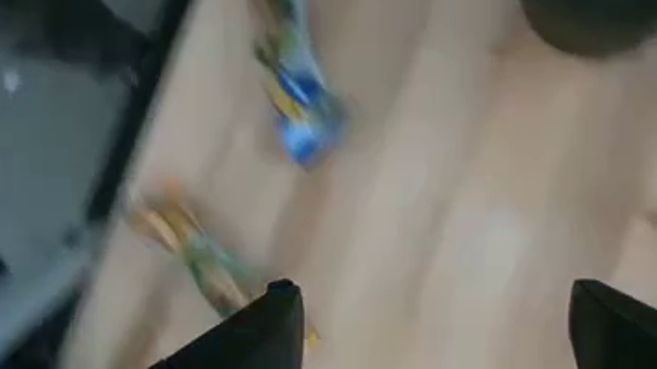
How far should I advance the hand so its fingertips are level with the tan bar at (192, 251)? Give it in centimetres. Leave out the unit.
20.9
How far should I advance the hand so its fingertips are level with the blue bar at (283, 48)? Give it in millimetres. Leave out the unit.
234
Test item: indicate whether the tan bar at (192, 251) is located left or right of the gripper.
left
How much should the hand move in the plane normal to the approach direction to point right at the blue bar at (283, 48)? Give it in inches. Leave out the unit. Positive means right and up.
(-2.7, 0.9)
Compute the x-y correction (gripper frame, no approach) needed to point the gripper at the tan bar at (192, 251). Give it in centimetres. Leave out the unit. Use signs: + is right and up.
(-12.2, -8.4)
